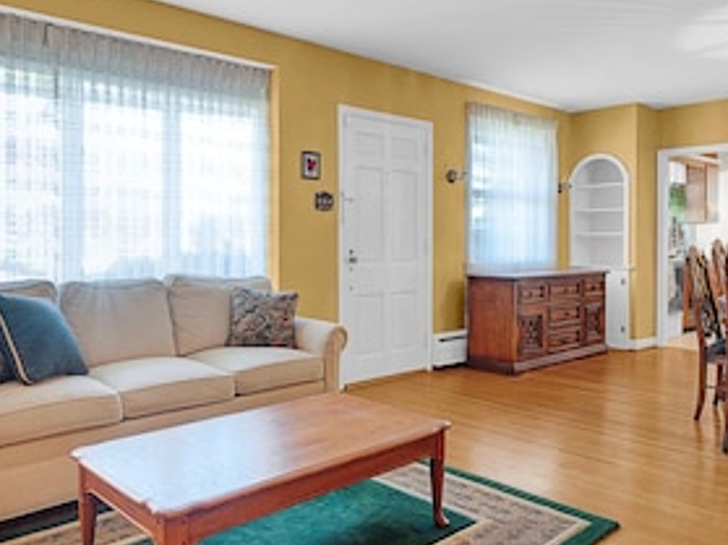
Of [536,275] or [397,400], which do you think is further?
[536,275]

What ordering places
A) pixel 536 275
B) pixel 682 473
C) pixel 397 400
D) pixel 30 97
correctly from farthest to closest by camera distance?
pixel 536 275, pixel 397 400, pixel 30 97, pixel 682 473

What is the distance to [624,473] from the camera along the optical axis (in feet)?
10.3

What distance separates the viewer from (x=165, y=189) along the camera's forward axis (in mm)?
4365

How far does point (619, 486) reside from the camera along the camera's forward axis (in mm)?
2981

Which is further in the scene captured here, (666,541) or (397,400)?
(397,400)

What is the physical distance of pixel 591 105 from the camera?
22.7ft

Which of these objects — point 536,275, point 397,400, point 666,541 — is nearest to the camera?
point 666,541

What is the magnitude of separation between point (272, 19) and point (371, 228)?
170 centimetres

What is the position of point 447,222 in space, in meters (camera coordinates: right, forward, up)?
(0.78, 6.00, 0.44)

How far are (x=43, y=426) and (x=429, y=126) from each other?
3942 mm

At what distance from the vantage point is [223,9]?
14.4 ft

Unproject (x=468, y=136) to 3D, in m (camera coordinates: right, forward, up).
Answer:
(0.98, 6.11, 1.22)

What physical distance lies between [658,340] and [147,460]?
19.9ft

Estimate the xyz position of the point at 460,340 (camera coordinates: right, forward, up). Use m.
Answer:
(0.91, 6.08, -0.62)

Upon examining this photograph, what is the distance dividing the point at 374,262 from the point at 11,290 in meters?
2.65

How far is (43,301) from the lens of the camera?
136 inches

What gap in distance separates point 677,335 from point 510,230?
8.21 ft

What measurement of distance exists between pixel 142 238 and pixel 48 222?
530mm

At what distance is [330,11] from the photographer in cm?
437

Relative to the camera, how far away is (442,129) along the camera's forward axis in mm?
5916

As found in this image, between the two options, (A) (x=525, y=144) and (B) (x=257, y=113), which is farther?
(A) (x=525, y=144)

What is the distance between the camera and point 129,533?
267cm
